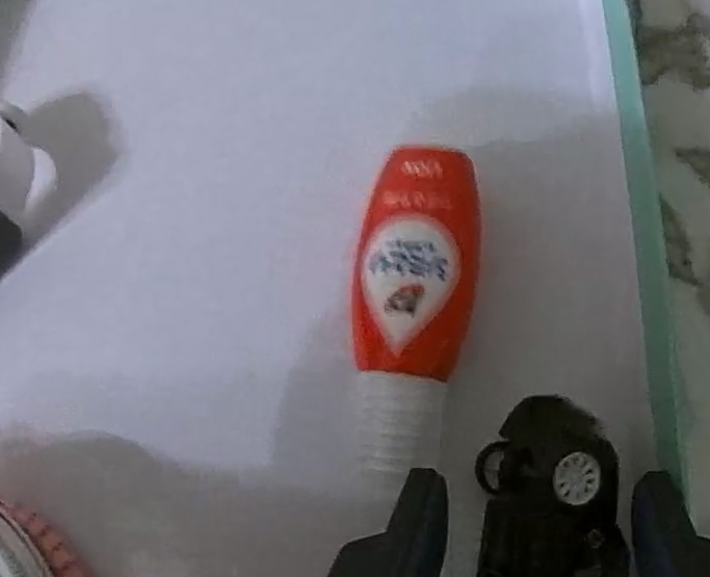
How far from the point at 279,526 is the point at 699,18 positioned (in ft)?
0.63

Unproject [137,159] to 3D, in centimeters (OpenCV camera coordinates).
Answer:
(-6.5, -3.7, 17.8)

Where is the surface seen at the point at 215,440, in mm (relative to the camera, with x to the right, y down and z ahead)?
(-36, 36, 154)

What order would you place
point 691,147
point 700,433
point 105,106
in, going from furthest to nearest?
1. point 105,106
2. point 691,147
3. point 700,433

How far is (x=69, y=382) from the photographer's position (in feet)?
0.54

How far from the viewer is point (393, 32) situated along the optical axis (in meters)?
0.18

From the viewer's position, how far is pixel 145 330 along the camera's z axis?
0.16m

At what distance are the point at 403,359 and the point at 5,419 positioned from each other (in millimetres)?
121

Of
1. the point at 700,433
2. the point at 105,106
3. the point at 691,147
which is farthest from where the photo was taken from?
the point at 105,106

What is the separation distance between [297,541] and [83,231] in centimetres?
10.4

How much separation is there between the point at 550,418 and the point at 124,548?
0.11 metres

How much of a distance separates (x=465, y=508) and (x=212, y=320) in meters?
0.08

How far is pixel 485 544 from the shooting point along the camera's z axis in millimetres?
117

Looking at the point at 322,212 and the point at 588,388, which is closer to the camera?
the point at 588,388

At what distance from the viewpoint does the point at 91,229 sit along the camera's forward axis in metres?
0.17

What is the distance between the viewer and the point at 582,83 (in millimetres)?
166

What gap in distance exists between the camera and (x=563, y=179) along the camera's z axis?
159mm

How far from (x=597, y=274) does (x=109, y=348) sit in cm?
12.9

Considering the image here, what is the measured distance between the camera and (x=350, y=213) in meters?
0.16

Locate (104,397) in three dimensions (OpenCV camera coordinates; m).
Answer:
(-0.068, 0.027, 0.161)

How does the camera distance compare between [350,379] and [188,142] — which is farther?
[188,142]

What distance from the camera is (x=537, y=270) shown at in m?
0.15

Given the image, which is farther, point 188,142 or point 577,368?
point 188,142
